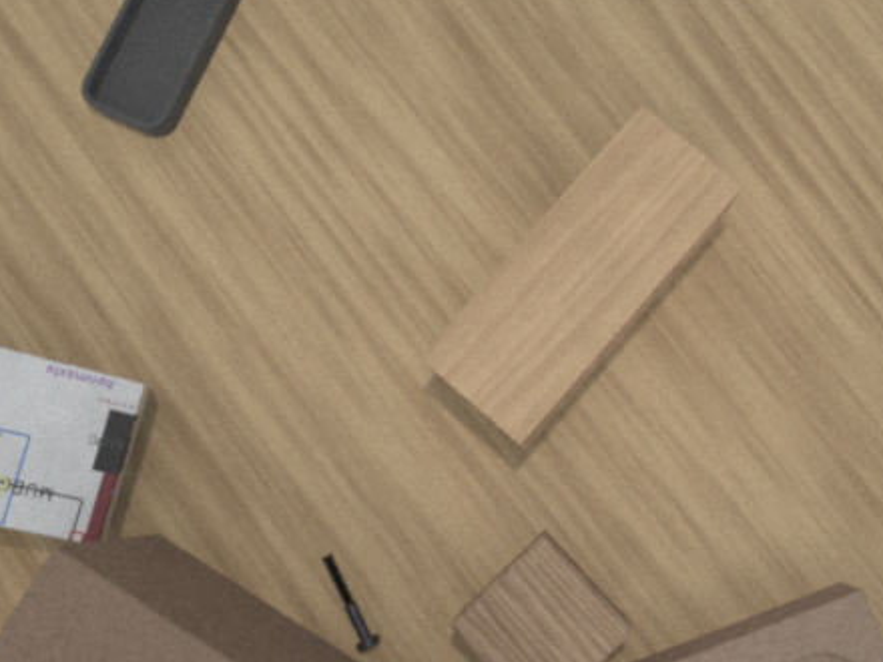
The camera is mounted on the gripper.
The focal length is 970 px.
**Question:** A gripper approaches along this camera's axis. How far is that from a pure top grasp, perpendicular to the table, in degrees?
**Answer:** 11°

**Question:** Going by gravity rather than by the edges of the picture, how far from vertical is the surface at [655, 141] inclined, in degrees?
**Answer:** 90°

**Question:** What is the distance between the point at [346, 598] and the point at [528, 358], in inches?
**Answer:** 4.6 in

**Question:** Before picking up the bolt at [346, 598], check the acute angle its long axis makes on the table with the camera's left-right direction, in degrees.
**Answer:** 64°

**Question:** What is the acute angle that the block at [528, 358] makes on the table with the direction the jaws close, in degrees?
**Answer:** 49°

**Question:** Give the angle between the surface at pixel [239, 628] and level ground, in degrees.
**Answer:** 90°

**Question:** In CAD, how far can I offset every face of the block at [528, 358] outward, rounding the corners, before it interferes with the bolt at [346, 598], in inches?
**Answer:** 3.0 in

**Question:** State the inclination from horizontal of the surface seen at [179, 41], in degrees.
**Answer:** 0°

